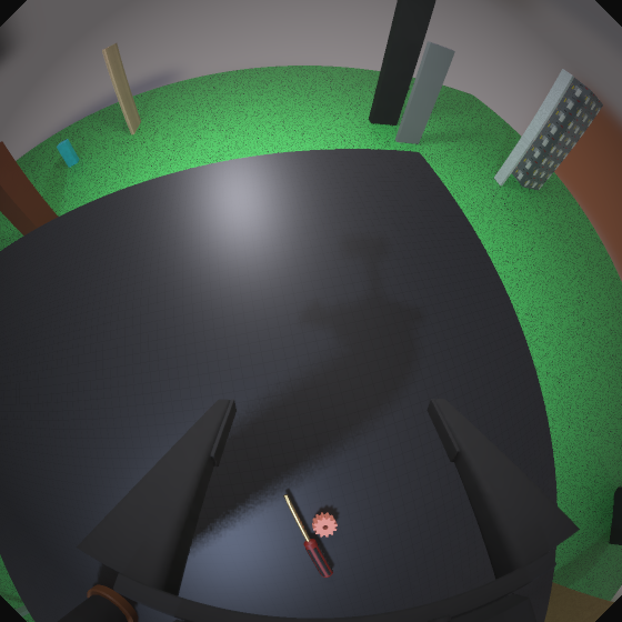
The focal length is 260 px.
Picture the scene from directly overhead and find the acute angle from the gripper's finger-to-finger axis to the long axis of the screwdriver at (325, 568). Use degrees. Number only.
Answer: 67
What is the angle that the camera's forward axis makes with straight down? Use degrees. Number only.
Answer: 23
